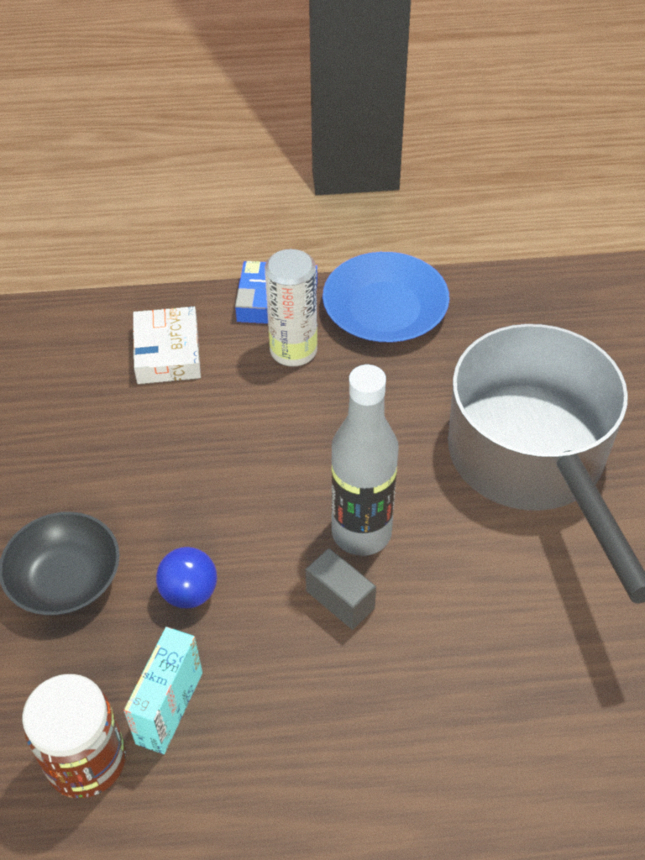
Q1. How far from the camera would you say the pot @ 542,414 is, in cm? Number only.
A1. 118.3

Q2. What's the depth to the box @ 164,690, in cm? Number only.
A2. 91.8

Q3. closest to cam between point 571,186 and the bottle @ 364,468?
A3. bottle @ 364,468

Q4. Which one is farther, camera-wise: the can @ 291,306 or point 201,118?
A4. point 201,118

